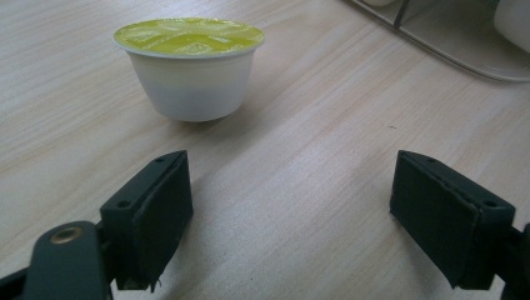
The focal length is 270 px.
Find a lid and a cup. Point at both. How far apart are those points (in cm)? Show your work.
Lid: pixel (183, 38), depth ~ 9.2 cm
Cup: pixel (190, 53), depth ~ 8.4 cm
Offset in the image plane ~ 0.9 cm
Depth offset = 9.2 - 8.4 = 0.8 cm
Distance = sqrt(offset in the image plane**2 + depth offset**2) = sqrt(0.9**2 + 0.8**2) = 1.2 cm
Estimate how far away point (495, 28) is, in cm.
15.2
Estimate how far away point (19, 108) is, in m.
0.127
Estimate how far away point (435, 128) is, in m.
0.123
